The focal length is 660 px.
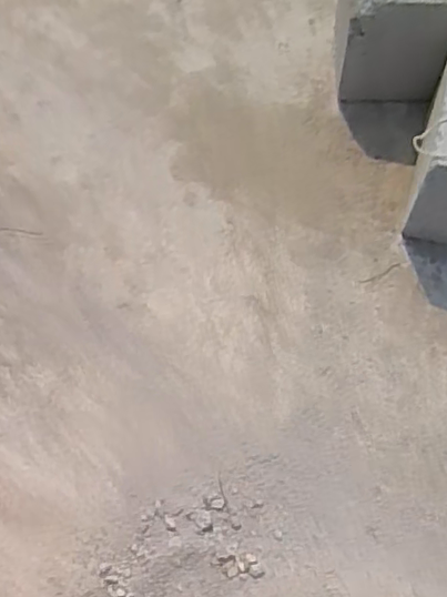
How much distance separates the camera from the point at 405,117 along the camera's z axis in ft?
2.036

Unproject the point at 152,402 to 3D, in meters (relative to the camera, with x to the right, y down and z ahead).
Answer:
(-0.057, 0.085, 0.518)

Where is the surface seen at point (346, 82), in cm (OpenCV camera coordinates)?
(10.7, -18.3, 60.9)

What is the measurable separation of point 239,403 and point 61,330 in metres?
0.163

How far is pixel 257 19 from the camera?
677 millimetres

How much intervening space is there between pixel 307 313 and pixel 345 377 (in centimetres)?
6.2

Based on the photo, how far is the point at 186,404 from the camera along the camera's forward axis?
0.515 metres

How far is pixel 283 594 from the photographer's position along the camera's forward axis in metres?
0.447

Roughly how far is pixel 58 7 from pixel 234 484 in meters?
0.510

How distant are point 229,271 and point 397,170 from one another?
173 millimetres

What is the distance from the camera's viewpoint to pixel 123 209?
0.591 m

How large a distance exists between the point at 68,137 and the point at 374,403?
0.370 metres

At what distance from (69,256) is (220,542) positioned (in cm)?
27.6

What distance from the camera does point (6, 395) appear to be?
0.522 meters

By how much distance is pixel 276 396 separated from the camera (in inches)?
20.19

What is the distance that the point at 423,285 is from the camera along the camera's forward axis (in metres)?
0.550

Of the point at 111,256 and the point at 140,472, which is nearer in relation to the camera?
the point at 140,472

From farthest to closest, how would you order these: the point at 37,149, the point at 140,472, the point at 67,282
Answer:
the point at 37,149 → the point at 67,282 → the point at 140,472

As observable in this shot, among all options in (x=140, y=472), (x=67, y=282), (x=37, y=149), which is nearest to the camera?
(x=140, y=472)

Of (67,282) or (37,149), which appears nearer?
(67,282)

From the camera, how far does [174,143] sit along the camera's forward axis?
61.7 centimetres

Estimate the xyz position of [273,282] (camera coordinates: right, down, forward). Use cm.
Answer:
(4.2, -1.0, 55.7)

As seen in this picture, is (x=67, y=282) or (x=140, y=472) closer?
(x=140, y=472)
